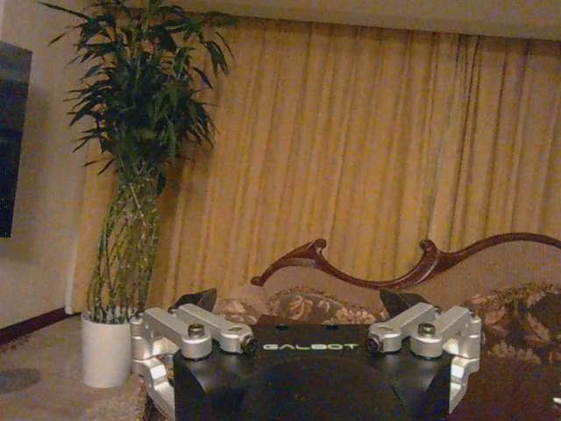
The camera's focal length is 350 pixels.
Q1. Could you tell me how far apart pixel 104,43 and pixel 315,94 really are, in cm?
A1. 130.6cm

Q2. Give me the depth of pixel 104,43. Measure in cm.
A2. 168.7cm

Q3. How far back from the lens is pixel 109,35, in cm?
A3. 190.7cm

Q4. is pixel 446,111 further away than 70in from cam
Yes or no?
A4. yes

